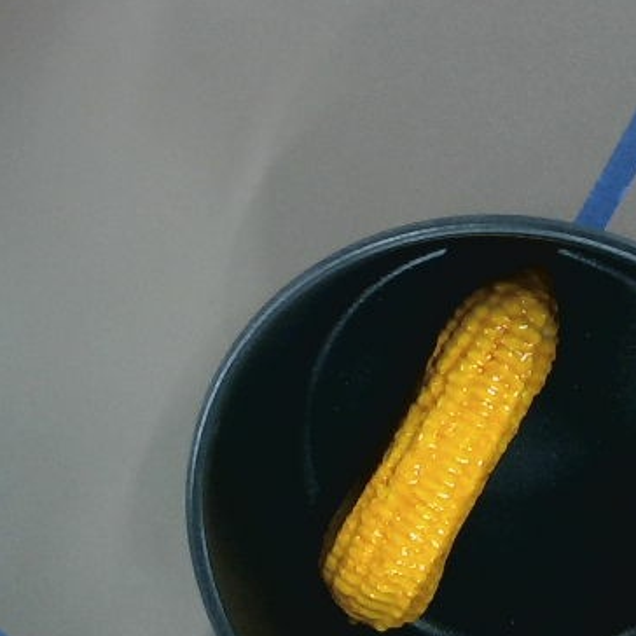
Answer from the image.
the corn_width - 0.03 m
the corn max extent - 0.13 m
